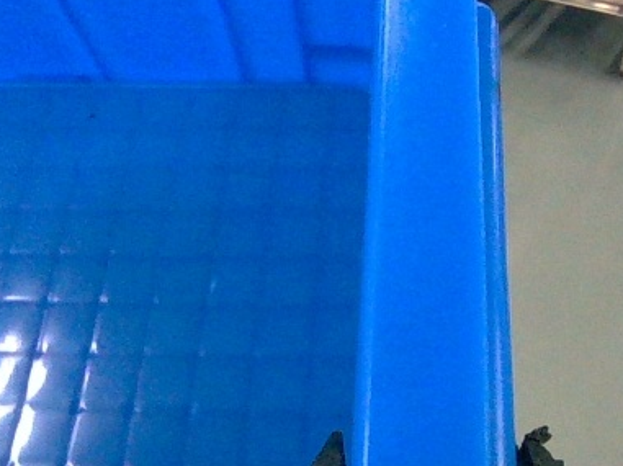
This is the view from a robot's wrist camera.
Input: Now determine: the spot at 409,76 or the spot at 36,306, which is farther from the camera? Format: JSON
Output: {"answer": "spot at 36,306"}
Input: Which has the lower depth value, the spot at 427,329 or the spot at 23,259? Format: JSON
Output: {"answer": "spot at 427,329"}
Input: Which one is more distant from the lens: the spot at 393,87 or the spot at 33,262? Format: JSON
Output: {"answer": "spot at 33,262"}
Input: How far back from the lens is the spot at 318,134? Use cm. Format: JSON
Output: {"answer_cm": 27.5}
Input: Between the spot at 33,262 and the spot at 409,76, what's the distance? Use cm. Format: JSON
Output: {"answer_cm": 22.7}
